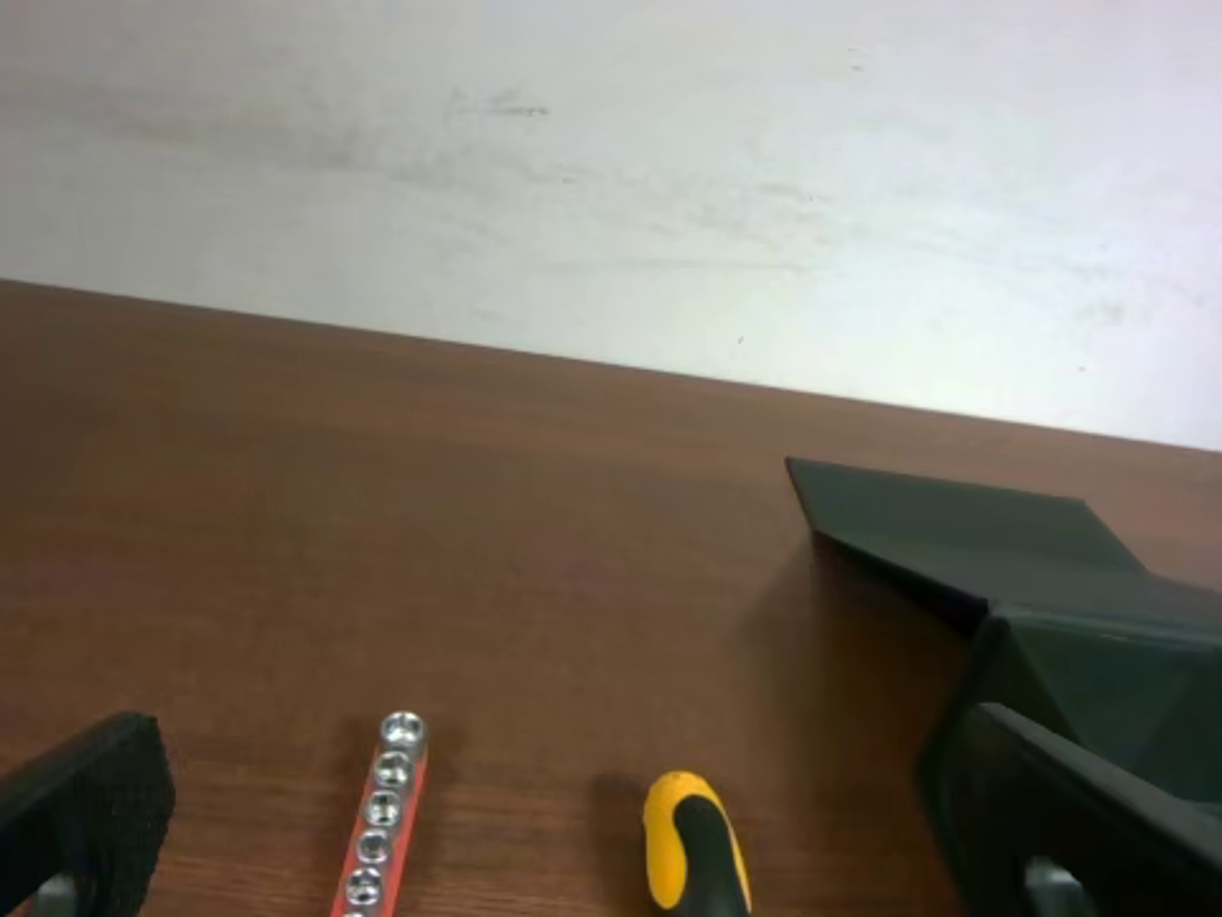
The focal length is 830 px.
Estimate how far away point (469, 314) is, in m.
0.618
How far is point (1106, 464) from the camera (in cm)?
61.2
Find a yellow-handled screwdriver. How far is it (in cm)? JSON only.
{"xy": [696, 857], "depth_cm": 24.3}
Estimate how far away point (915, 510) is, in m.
0.504
